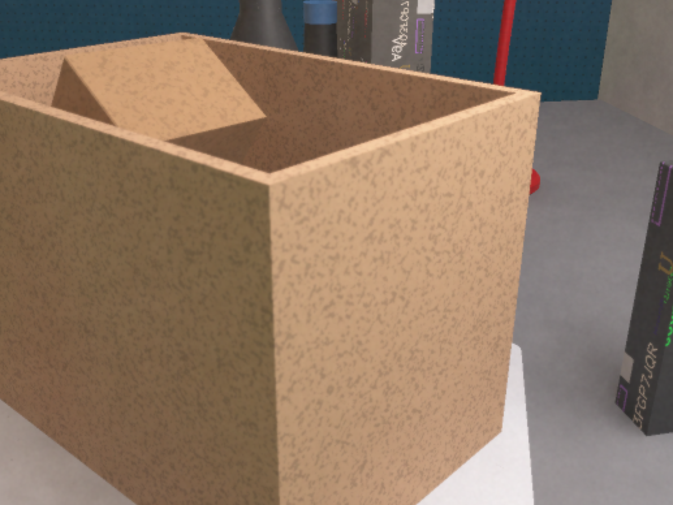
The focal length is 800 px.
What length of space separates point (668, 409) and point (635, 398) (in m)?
0.021

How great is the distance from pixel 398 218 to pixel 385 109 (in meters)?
0.148

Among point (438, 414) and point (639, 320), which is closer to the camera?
point (438, 414)

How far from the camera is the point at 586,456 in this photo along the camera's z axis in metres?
0.500

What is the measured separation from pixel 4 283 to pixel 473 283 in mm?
278

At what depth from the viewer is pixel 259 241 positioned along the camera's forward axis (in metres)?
0.305

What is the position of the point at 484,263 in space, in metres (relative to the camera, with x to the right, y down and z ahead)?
(0.080, 0.006, 0.435)

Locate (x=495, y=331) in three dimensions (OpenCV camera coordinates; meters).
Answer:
(0.093, 0.046, 0.469)

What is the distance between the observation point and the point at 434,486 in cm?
46.5

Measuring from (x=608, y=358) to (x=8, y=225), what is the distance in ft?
1.418

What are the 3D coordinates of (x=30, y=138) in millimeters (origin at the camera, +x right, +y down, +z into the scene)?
(-153, -57, 402)

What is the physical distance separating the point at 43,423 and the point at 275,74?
27.5 cm

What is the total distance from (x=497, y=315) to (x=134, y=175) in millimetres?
227

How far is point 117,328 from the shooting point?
15.85 inches

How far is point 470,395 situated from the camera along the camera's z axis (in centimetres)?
46.8

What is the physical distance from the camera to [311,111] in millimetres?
533

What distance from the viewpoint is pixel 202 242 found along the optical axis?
33.1 centimetres

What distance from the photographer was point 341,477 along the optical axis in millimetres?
385

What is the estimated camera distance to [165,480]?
419 millimetres
